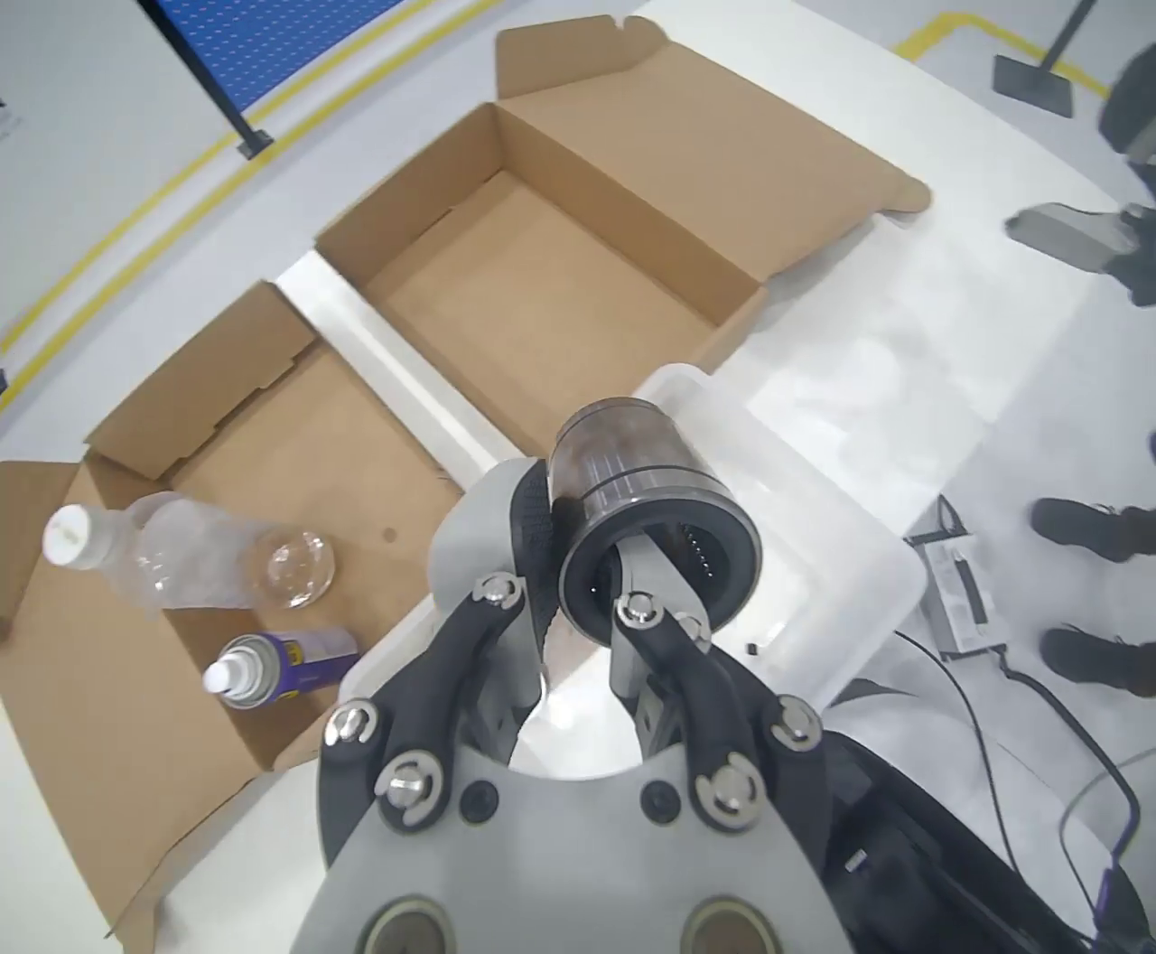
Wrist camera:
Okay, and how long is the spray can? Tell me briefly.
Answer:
Looks like 10.4 cm.
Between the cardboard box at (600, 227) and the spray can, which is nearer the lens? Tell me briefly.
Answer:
the spray can
